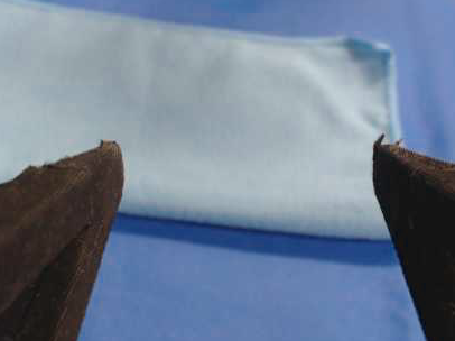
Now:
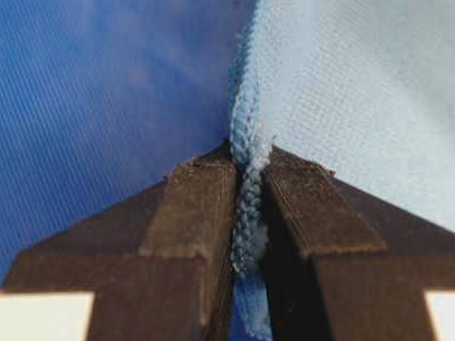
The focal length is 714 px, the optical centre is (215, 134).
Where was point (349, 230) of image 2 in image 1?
out of view
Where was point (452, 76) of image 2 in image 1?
out of view
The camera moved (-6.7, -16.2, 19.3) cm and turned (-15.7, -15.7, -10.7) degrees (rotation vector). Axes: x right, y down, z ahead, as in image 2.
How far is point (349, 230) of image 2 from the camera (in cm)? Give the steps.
In image 1: out of view, so can't triangulate
Depth ≈ 9.2 cm
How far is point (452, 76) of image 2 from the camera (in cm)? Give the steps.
In image 1: out of view, so can't triangulate
Depth ≈ 21.0 cm
